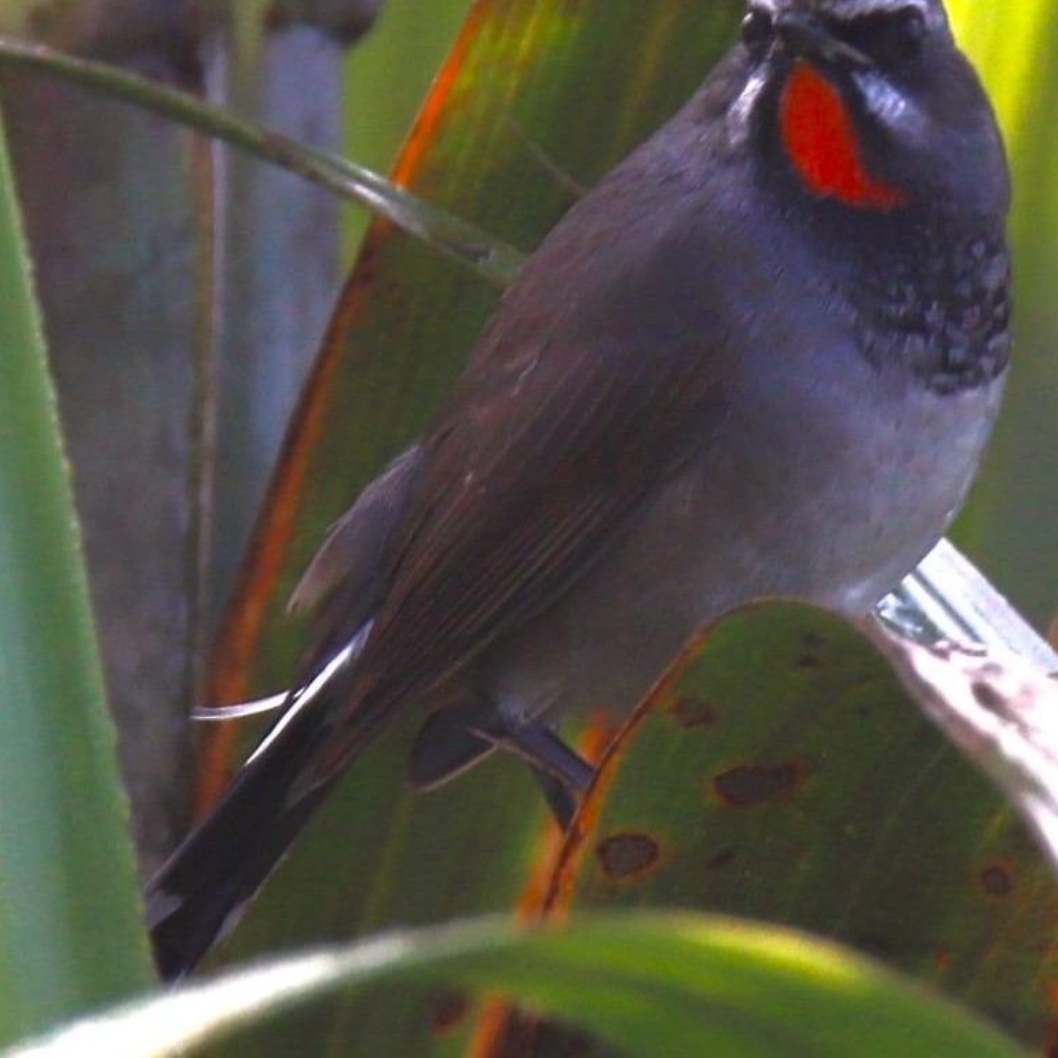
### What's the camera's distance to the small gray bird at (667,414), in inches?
Approximately 18.3 inches.

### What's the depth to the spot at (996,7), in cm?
The spot at (996,7) sits about 48.1 centimetres away.

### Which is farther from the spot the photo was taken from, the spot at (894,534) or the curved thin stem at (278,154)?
The spot at (894,534), by depth.

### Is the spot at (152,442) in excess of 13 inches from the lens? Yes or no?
yes

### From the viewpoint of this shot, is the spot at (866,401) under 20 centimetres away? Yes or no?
no

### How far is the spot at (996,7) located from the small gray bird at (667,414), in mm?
They're about 65 millimetres apart.

